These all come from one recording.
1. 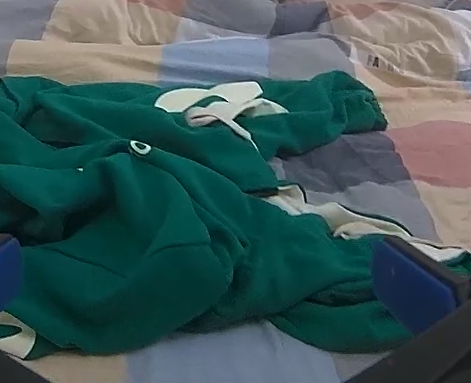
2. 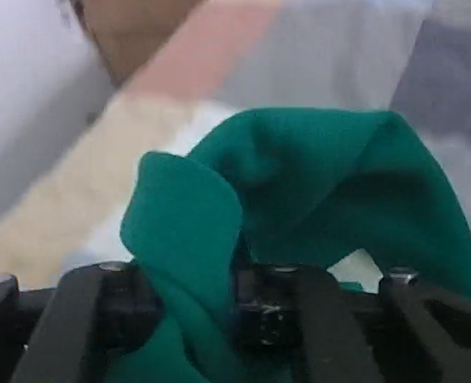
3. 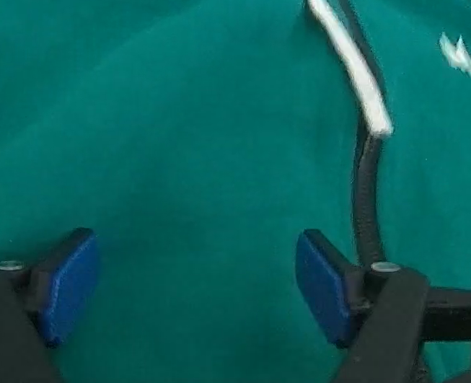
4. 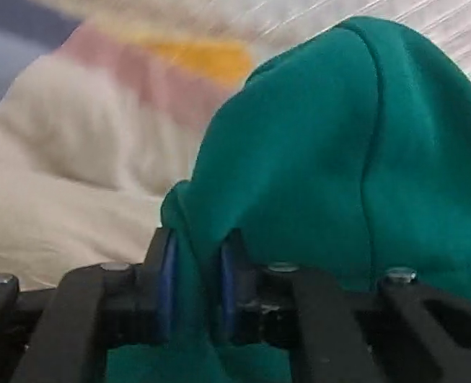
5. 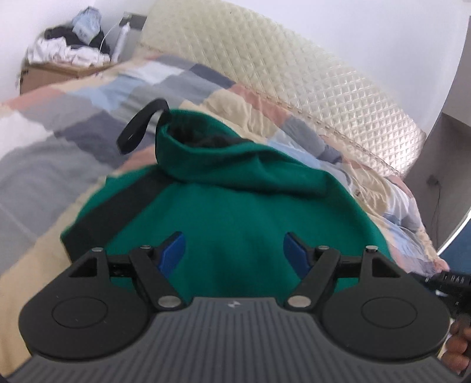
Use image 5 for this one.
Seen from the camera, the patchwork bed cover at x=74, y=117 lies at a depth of 36.8 cm.
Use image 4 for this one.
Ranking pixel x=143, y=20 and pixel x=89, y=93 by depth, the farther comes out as pixel x=143, y=20.
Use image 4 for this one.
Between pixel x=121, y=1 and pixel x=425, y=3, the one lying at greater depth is pixel x=425, y=3.
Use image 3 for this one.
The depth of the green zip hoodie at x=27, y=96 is 17.1 cm.
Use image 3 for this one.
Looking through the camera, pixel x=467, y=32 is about 33.6 cm away.
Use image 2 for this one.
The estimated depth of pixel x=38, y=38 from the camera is 100.2 cm.
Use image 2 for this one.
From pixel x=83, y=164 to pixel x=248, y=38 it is 22.5 cm.
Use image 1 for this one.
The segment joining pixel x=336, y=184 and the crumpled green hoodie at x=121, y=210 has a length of 28.3 cm.
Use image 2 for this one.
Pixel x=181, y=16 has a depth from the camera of 96.5 cm.
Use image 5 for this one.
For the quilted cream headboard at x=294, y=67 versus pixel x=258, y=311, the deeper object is the quilted cream headboard at x=294, y=67.
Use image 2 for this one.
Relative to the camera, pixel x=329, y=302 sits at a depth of 9.3 cm.
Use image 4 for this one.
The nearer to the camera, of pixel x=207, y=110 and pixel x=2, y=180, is pixel x=2, y=180.
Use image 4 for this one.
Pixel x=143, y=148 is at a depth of 54.2 cm.
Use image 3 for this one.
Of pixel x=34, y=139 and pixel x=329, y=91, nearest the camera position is pixel x=34, y=139.
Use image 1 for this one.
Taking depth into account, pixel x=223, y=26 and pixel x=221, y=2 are 4.7 cm apart.
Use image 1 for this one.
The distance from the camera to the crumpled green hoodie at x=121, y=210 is 44.8 cm.
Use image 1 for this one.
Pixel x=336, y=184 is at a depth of 63.2 cm.
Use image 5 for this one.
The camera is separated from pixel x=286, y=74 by 92.8 cm.
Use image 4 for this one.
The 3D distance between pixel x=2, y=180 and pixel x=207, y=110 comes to 23.2 cm.
